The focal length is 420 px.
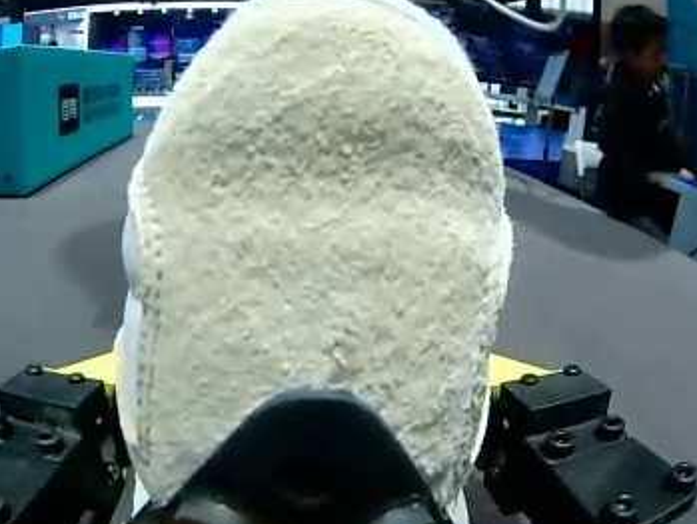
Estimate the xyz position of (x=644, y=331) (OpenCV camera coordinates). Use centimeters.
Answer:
(17.0, 4.6, 19.9)

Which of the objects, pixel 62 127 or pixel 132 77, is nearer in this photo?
pixel 62 127

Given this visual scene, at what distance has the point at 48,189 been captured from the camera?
330 millimetres

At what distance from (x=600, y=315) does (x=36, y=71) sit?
0.48 m

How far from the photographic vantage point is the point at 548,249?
31.3 cm

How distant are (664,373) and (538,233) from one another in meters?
0.20

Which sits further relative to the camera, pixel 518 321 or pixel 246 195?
pixel 518 321

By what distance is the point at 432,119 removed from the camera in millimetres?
59

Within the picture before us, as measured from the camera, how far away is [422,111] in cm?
5.8

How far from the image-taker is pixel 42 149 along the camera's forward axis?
12.53 inches

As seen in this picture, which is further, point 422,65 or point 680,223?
point 680,223

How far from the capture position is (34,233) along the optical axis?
0.793ft

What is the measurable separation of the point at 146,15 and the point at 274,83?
5.90 meters

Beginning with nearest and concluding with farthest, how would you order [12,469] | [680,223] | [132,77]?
[12,469] → [132,77] → [680,223]

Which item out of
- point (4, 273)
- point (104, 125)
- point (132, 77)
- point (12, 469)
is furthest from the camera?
point (132, 77)

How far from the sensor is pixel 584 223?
385 millimetres

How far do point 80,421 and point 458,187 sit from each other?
0.254ft

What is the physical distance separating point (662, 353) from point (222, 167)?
231mm

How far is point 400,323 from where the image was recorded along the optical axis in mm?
60

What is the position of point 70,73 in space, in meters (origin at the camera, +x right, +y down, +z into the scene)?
(-0.299, -0.193, 0.349)

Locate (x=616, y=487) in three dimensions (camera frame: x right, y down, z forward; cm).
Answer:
(4.1, 3.6, 4.9)

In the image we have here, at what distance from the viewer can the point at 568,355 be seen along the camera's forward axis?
0.18 m

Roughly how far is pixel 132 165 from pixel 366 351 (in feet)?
1.57
